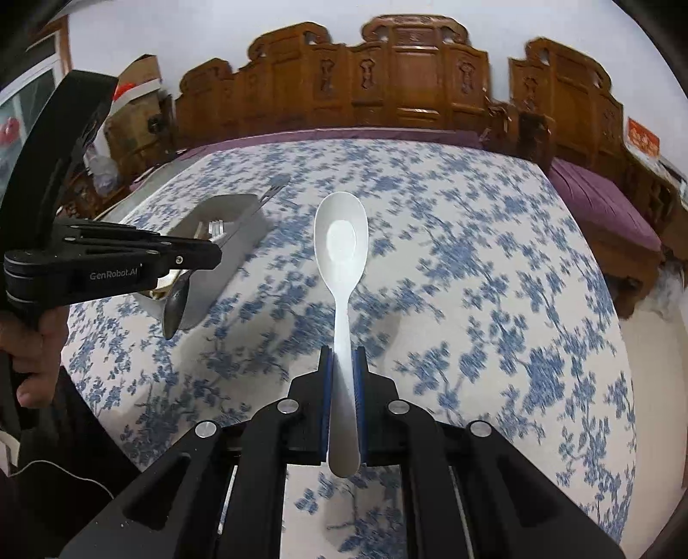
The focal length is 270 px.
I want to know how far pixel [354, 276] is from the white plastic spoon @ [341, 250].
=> 1.8 cm
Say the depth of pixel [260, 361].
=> 23.4 cm
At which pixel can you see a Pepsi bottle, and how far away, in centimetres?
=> Pepsi bottle not visible
